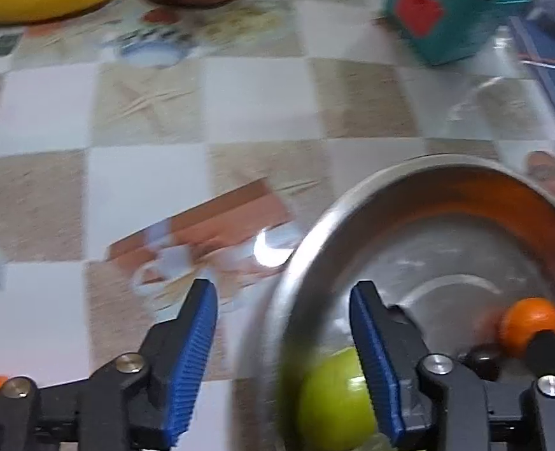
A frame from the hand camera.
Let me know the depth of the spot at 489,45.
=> From where the picture was taken, the spot at 489,45 is about 28.1 cm away.
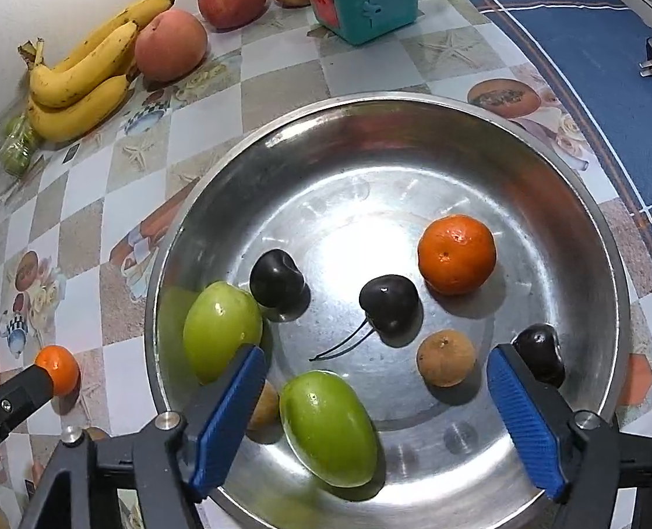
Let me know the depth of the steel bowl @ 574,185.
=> From where the picture was taken, the steel bowl @ 574,185 is about 13.7 cm away.
